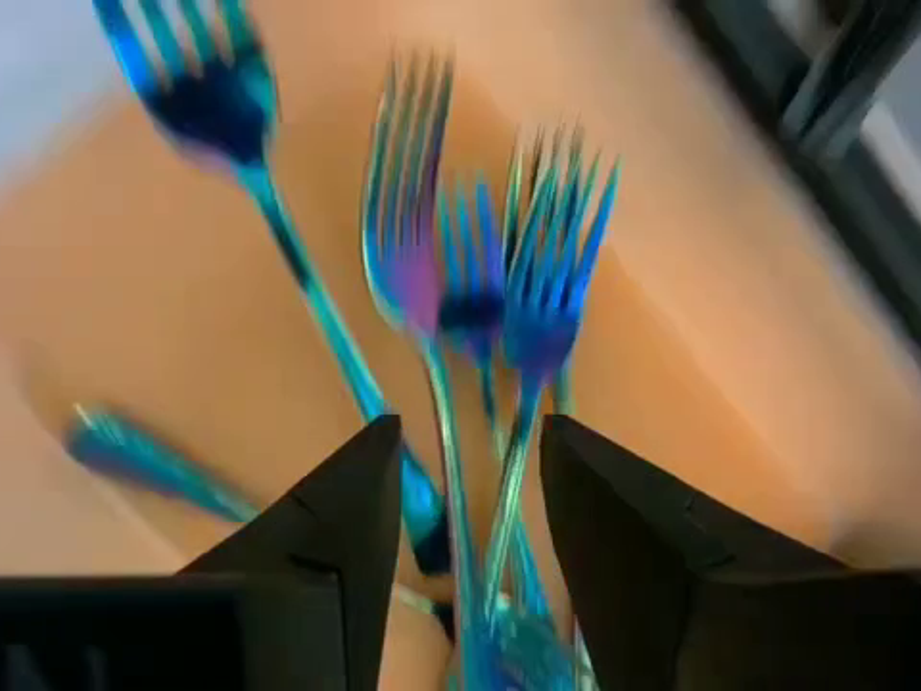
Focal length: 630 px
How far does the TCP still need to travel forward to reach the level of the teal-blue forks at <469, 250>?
Looks like 8.8 cm.
